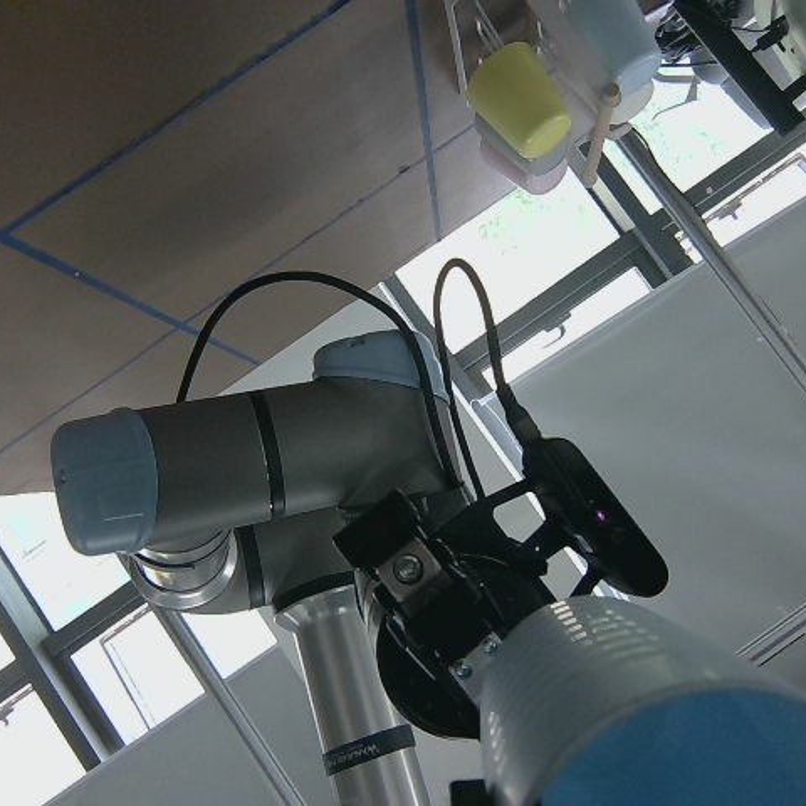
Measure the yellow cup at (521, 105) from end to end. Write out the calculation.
True size ~ 10.1 cm
Opposite edges: (488, 57), (552, 149)
Size in pixels = sqrt((552 - 488)**2 + (149 - 57)**2) = 112 px
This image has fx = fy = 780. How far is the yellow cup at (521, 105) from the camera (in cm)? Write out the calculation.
Distance from the camera = focal length * true size / size in pixels = 780 * 10.1 / 112 = 70.3 cm
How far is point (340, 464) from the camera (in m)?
0.456
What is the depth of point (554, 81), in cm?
75.0
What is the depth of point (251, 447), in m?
0.433
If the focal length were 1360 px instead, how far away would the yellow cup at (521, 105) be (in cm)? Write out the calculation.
Distance from the camera = focal length * true size / size in pixels = 1360 * 10.1 / 112 = 122.6 cm
